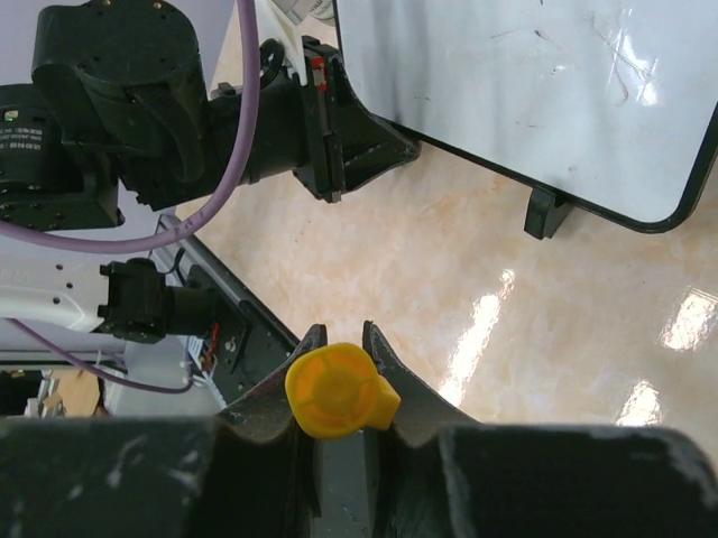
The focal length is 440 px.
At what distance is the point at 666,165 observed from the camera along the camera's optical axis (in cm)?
19.4

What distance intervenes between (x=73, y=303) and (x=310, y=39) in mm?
360

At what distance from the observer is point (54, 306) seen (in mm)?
438

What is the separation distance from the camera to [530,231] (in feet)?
0.852

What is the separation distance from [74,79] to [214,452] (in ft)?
0.695

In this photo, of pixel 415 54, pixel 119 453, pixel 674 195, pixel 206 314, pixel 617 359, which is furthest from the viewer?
pixel 206 314

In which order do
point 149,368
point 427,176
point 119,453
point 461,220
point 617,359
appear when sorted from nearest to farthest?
point 119,453, point 617,359, point 461,220, point 427,176, point 149,368

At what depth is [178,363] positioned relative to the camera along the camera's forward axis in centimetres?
65.9

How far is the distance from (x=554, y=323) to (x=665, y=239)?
74 millimetres

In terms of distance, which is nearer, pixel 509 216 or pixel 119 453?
pixel 119 453

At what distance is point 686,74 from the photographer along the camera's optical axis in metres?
0.173

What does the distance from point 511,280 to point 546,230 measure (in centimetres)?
4.8

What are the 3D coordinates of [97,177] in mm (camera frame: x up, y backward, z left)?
(50, -228, 137)

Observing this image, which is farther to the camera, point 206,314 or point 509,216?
point 206,314

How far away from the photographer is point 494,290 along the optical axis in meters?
0.298

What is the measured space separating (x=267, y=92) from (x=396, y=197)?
0.147 m

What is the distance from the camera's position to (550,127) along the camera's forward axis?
234 millimetres

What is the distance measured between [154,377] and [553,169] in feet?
2.279

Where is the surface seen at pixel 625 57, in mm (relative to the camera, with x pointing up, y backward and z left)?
(93, -188, -116)

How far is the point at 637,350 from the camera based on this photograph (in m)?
0.232

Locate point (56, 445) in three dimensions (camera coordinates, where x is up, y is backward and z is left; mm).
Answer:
(-16, -40, 28)

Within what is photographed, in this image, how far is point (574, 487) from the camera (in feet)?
0.126

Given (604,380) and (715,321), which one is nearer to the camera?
(715,321)
